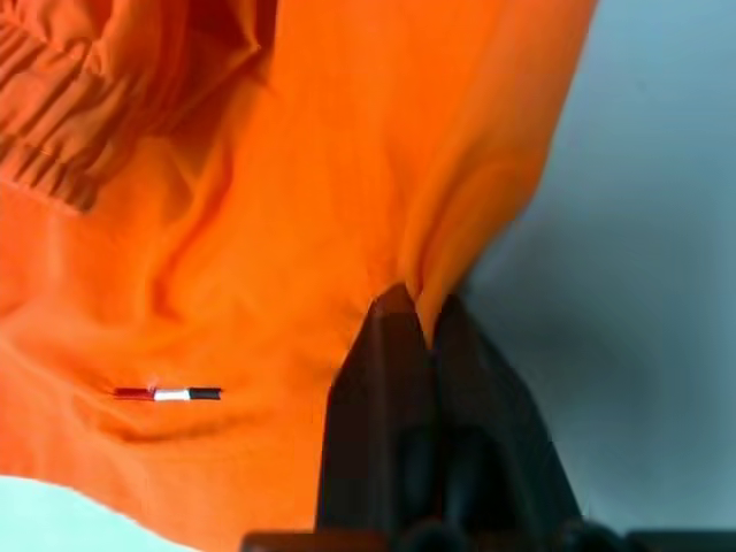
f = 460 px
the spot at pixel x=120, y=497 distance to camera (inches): 5.3
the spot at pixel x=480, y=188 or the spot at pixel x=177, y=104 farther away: spot at pixel x=177, y=104
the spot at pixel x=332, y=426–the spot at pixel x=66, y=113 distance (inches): 3.1
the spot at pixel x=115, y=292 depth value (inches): 4.9
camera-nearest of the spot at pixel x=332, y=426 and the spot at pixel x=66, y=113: spot at pixel x=332, y=426
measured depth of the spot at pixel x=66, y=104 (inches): 3.4
